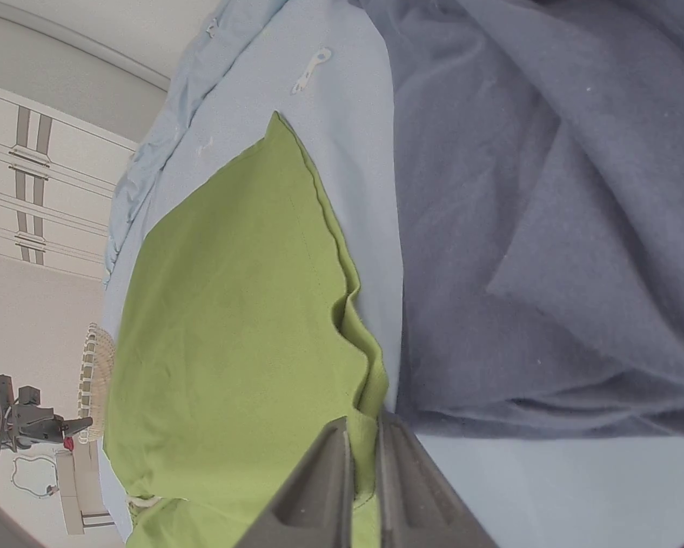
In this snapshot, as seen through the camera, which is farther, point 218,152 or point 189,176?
point 189,176

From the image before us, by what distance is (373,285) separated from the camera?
0.119m

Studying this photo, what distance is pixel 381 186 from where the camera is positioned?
0.130 metres

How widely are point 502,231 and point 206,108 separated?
55.9 cm

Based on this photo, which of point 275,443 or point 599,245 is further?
point 275,443

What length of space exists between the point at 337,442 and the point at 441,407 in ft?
0.108

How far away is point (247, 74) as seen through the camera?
336mm

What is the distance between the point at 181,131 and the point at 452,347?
26.28 inches

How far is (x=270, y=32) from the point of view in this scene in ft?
1.127

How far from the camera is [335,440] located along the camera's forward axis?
0.072 m

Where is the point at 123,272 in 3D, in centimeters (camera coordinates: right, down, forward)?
(-62.4, -0.4, 68.3)

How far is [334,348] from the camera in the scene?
0.108 m

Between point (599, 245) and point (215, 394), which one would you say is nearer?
point (599, 245)

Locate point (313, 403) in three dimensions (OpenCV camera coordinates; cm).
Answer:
(-1.3, 5.5, 11.3)

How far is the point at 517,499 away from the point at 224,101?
0.510 metres

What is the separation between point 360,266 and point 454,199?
0.052m

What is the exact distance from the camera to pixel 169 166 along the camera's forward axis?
0.529 meters

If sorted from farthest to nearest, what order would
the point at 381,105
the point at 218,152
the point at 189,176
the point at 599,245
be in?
the point at 189,176, the point at 218,152, the point at 381,105, the point at 599,245

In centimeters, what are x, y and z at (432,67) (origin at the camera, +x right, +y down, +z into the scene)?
(3.8, -8.8, 9.9)

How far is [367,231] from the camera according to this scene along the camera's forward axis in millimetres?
129

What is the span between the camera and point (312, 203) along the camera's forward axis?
146 mm

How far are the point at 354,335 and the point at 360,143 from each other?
10.5cm

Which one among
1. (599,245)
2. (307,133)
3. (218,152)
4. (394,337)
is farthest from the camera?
(218,152)
